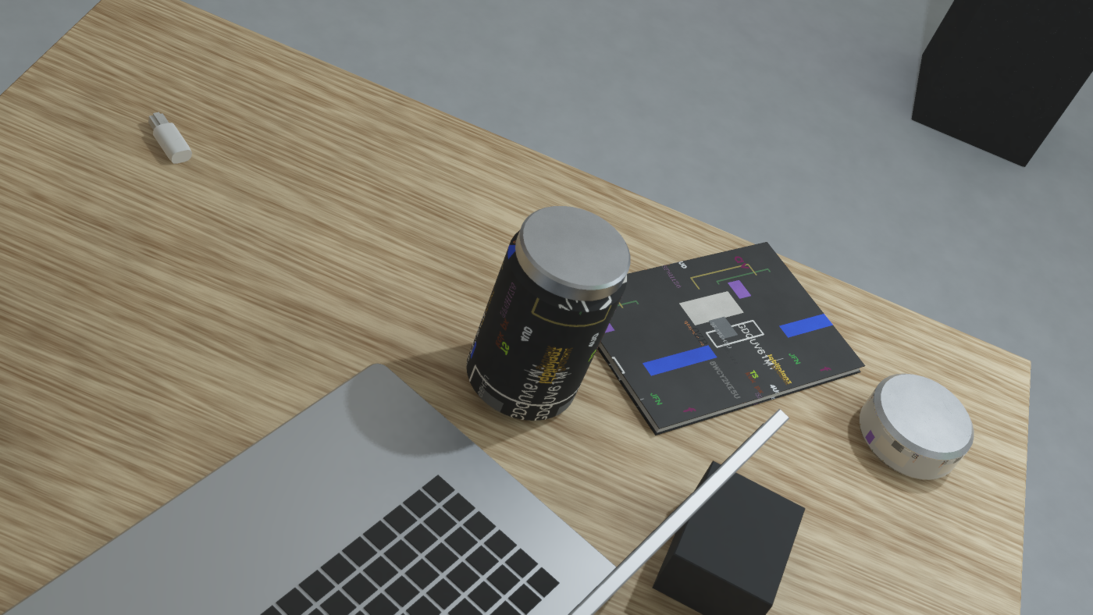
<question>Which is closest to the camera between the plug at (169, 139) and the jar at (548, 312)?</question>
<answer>Looks like the jar.</answer>
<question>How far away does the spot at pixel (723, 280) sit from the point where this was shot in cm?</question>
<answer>115.9 centimetres.</answer>
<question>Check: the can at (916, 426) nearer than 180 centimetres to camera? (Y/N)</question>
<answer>Y</answer>
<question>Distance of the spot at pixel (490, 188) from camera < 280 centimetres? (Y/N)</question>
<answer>Y</answer>
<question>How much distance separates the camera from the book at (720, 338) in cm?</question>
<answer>That's 111.1 centimetres.</answer>
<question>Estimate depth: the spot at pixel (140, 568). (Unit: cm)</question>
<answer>The depth is 83.1 centimetres.</answer>
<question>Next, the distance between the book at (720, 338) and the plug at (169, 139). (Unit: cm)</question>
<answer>About 46.4 centimetres apart.</answer>
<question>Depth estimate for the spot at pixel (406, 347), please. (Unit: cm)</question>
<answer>102.4 centimetres.</answer>
